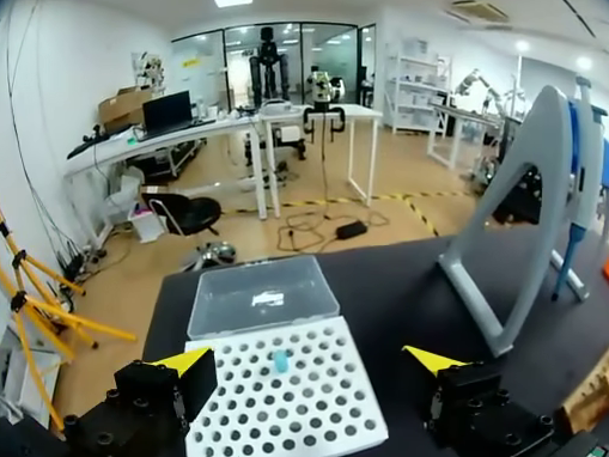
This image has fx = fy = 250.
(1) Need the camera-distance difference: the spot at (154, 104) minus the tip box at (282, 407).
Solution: 49.5 in.
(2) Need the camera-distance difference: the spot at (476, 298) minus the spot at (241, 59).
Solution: -161.1 in.
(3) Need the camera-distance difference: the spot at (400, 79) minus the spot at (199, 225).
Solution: 97.5 in.
